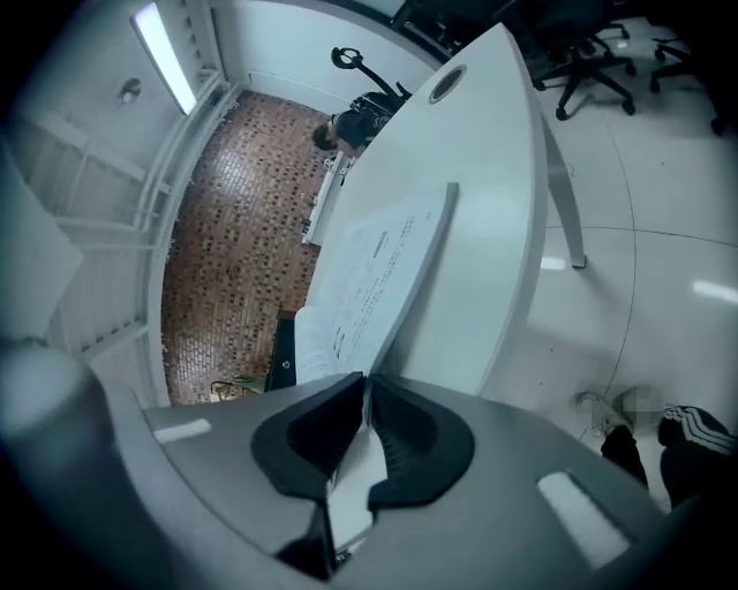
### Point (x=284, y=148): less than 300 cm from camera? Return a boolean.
true

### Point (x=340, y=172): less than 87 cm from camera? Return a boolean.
false

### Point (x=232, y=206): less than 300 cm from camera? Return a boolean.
true

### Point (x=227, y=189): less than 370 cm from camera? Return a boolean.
true

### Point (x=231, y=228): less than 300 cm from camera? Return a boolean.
true

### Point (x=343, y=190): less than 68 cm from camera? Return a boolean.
true

